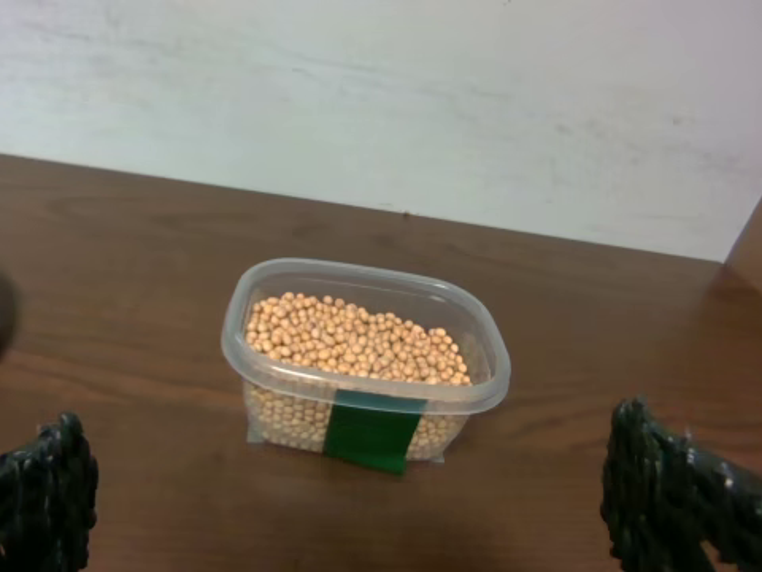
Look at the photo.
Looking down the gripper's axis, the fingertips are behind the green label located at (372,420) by 142 mm.
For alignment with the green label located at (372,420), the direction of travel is right.
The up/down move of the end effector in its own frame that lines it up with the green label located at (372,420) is 104 mm down.
